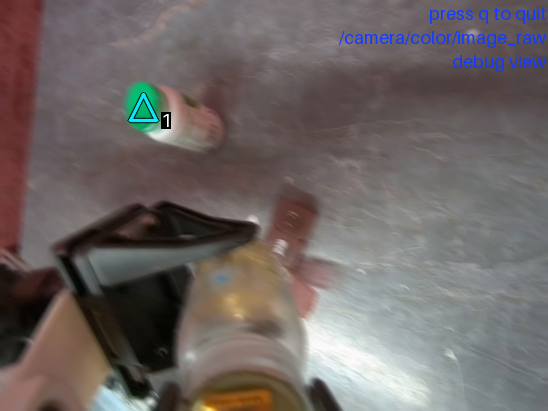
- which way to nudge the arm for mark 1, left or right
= left
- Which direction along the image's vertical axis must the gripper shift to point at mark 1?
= up
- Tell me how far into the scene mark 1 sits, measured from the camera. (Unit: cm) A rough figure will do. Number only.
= 27
